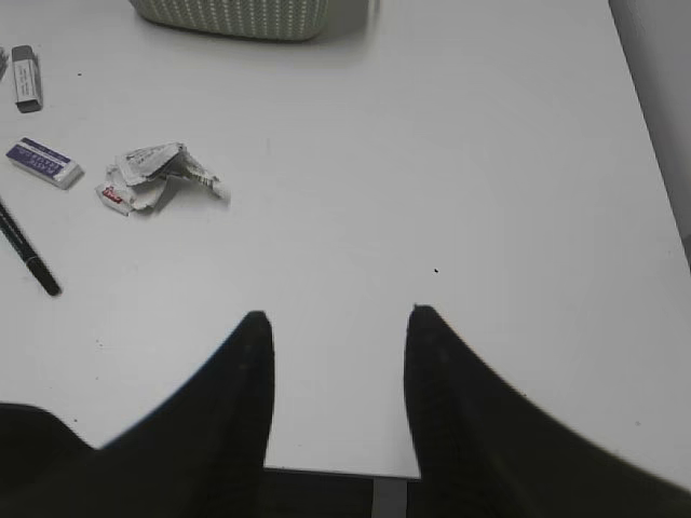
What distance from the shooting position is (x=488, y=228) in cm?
38.6

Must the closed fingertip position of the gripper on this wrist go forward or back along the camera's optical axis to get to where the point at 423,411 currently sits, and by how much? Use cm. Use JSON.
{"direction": "back", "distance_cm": 1.8}

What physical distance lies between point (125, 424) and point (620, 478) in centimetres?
29.7

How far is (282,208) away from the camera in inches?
14.98

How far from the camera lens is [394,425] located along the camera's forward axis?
31.2 cm

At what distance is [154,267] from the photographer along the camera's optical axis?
1.149 ft

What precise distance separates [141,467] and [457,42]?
485 millimetres

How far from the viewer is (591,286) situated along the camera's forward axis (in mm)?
370

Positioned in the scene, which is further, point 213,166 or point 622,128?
point 622,128

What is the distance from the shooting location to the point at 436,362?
0.093 metres

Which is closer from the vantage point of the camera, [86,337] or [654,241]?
[86,337]

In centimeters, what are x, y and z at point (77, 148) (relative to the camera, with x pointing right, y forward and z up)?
(-20.0, 39.4, 6.7)

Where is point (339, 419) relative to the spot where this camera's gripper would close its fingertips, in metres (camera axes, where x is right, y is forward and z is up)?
(-0.004, 0.190, -0.080)

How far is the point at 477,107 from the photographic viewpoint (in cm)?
44.6

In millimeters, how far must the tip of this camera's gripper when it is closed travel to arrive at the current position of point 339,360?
213

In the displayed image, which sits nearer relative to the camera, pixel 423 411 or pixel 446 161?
pixel 423 411

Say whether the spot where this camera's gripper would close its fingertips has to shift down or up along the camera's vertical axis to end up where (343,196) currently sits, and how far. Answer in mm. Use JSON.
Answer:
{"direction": "up", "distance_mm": 56}

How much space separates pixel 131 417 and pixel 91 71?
0.283m

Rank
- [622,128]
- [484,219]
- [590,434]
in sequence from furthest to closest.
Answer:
[622,128] → [484,219] → [590,434]

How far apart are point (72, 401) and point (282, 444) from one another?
0.401ft

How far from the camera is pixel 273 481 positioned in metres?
0.296

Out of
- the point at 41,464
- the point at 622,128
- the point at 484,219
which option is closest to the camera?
the point at 41,464

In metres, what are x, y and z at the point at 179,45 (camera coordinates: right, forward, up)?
(-0.144, 0.456, 0.165)

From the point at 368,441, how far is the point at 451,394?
9.51 inches

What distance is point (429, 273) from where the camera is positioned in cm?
36.4

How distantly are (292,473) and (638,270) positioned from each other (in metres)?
0.274

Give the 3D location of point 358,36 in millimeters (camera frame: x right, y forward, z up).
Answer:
(10, 480, 183)
